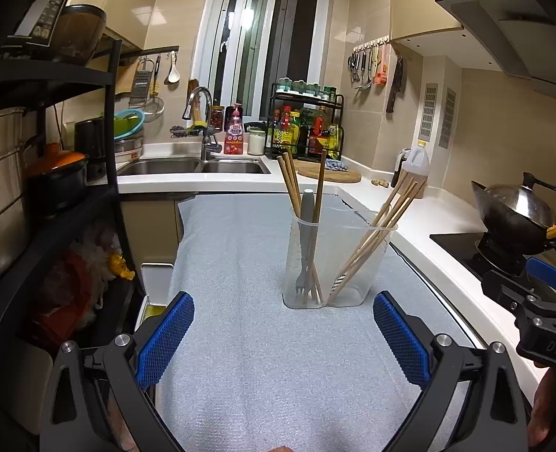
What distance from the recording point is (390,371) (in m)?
0.233

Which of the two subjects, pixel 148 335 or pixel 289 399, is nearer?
pixel 148 335

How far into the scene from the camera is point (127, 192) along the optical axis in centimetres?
65.6

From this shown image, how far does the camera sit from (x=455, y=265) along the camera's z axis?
0.388 meters

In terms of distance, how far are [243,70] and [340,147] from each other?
2.471 ft

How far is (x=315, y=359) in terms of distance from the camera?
258mm

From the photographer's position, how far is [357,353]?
0.266 meters

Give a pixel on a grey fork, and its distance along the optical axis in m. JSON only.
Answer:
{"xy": [305, 243], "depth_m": 0.290}

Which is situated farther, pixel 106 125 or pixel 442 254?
pixel 106 125

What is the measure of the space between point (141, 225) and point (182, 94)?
780mm

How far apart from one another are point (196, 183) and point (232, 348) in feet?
1.905

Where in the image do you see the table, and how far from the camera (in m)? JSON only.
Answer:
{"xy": [247, 357], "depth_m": 0.253}

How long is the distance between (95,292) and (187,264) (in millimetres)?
514

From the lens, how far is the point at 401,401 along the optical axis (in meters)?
0.189

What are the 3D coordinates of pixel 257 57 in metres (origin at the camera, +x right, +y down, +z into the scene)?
(-0.133, -1.027, 1.084)

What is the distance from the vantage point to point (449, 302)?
34.2 cm

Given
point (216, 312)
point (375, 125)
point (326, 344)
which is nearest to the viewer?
point (326, 344)

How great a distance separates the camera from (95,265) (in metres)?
0.607

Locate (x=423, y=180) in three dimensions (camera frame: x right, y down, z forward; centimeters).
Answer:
(62.0, -19.7, 80.4)
